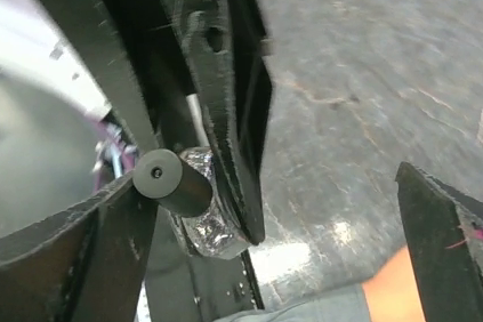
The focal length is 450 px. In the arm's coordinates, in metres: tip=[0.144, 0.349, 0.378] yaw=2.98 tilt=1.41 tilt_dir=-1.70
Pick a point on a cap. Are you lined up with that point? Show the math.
Cap: at (176, 184)
Going straight down, the gripper lands at: (344, 304)
Offset right in the picture ≈ -0.024 m
Offset up in the picture ≈ -0.012 m (measured parallel to the ground, though from here the point appears above the landing spot)
Picture right, in the arm's axes = (cos(yaw), sin(yaw)) = (cos(2.98), sin(2.98)) = (-0.987, 0.161)
Picture up, in the arm's axes = (-sin(yaw), cos(yaw)) = (-0.161, -0.987)
Move = offset right × picture right + offset up × picture up = -0.024 × (-0.987, 0.161) + (-0.012) × (-0.161, -0.987) = (0.026, 0.008) m
Goal = tip + move = (0.144, 0.349) + (0.026, 0.008) = (0.170, 0.357) m
Distance to move = √(0.026² + 0.008²) = 0.027 m
Lined up (within 0.02 m)? 0.027 ≥ 0.02, so no
